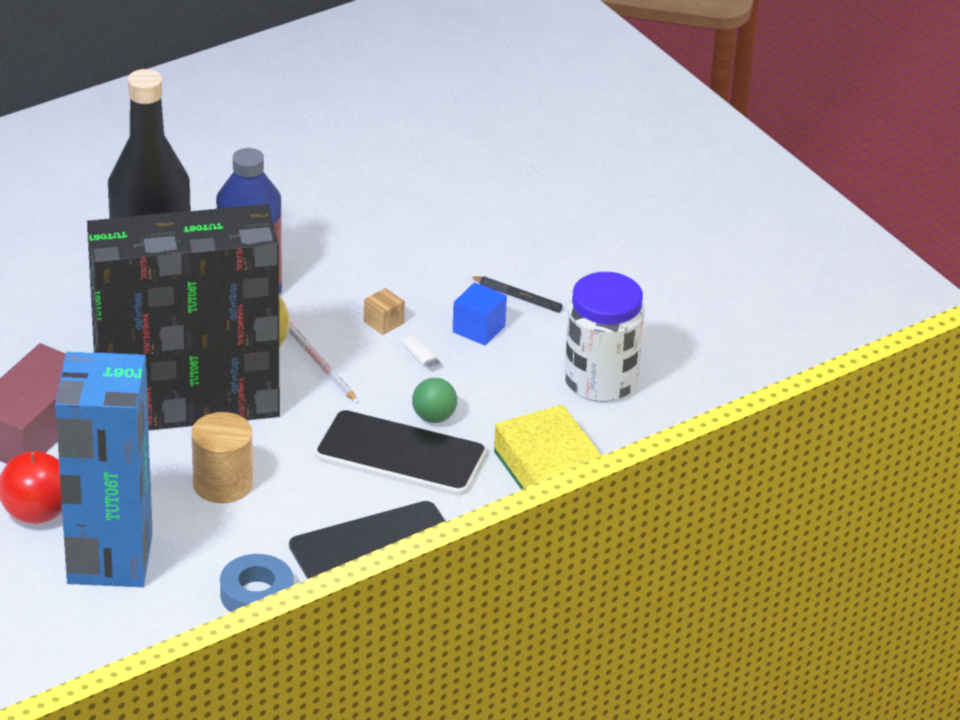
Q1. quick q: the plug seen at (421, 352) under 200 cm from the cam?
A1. no

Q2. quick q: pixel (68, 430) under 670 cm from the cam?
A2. yes

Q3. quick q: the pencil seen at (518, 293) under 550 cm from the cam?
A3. yes

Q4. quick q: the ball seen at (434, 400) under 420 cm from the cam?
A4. yes

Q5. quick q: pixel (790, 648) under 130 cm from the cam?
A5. no

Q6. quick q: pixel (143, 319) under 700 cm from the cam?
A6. yes

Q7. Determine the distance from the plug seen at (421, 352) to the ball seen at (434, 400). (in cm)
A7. They're about 10 cm apart.

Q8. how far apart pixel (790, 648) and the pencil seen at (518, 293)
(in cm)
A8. Somewhere around 66 cm.

